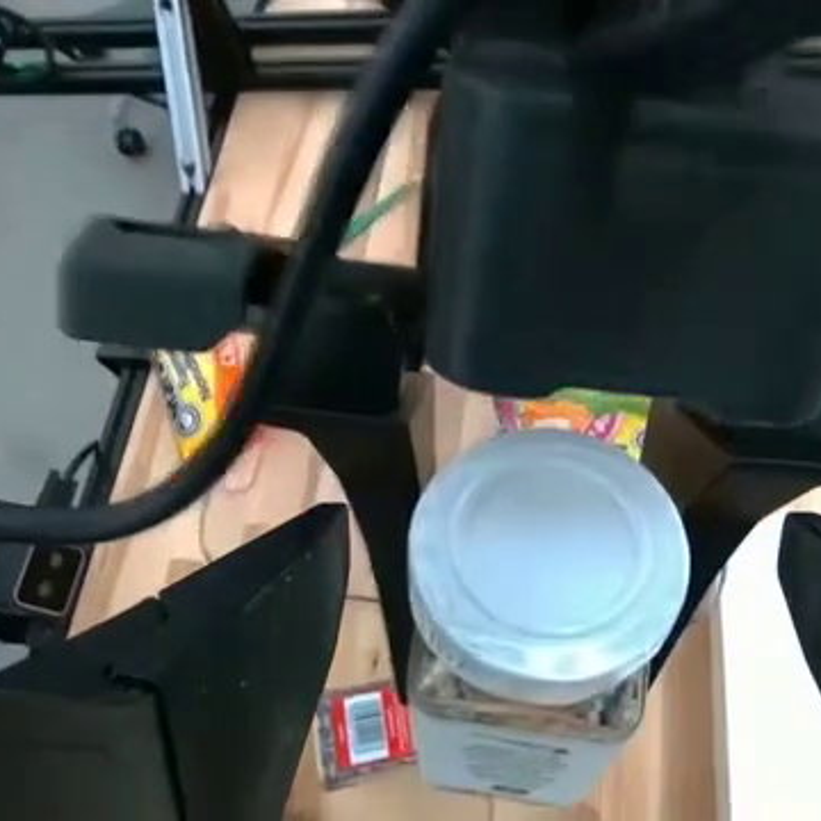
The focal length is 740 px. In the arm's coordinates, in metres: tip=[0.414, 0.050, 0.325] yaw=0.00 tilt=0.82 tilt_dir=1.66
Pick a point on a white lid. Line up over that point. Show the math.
White lid: at (548, 559)
Spot straight below the gripper: (572, 551)
Error right in the image ≈ -0.004 m
Error up in the image ≈ -0.002 m
Image right, in the arm's axes = (cos(yaw), sin(yaw)) = (cos(0.00), sin(0.00)) = (1.000, 0.000)
Image up, in the arm's axes = (-sin(yaw), cos(yaw)) = (0.000, 1.000)
Move = error right × image right + error up × image up = -0.004 × (1.000, 0.000) + (-0.002) × (0.000, 1.000) = (-0.004, -0.002) m
Goal = tip + move = (0.414, 0.050) + (-0.004, -0.002) = (0.410, 0.048) m
Distance to move = √((-0.004)² + (-0.002)²) = 0.004 m
Already lined up (within 0.02 m)? 0.004 < 0.02, so yes
